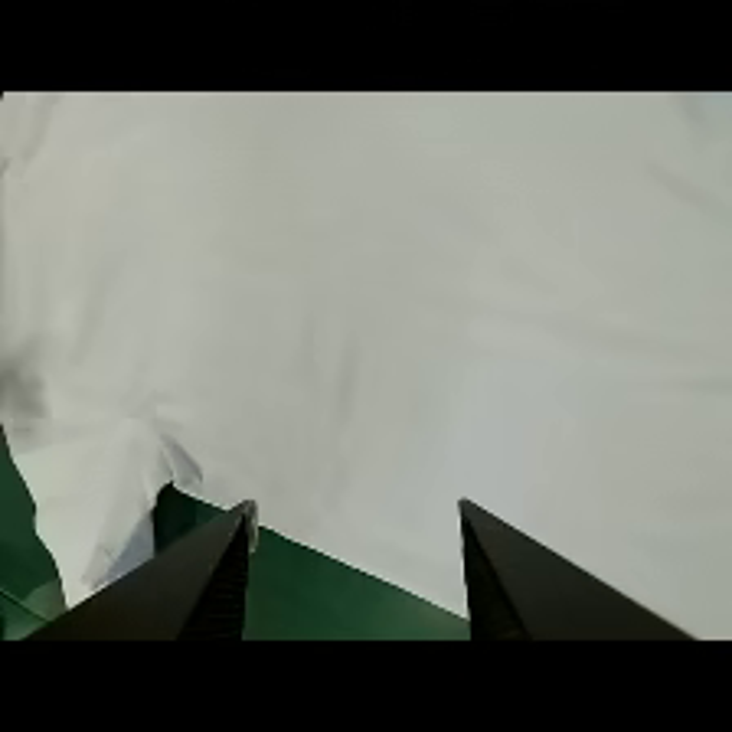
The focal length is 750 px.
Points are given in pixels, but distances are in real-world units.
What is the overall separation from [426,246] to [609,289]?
97 millimetres

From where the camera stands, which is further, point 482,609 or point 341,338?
point 341,338

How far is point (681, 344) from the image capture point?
1.101ft

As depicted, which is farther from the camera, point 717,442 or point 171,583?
point 717,442

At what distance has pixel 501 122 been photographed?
372 mm

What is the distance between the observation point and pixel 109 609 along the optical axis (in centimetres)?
11.2

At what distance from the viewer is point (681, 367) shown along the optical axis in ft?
1.104

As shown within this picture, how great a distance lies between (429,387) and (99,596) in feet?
1.002

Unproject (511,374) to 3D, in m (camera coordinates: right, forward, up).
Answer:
(0.098, 0.380, 0.017)

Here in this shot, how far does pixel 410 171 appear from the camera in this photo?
401 mm

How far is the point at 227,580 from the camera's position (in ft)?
0.469

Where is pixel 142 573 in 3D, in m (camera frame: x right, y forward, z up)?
(-0.029, 0.126, -0.028)

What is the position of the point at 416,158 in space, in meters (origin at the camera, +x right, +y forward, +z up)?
(0.052, 0.398, 0.132)

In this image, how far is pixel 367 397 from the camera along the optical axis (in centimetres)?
42.6

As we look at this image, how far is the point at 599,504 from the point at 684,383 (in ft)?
0.226

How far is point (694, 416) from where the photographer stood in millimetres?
335

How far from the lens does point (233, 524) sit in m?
0.151

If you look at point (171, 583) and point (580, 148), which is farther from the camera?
point (580, 148)

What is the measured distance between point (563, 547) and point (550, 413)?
0.067 metres

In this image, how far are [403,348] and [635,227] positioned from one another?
12.9 cm

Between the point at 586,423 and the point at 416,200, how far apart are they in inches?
5.75
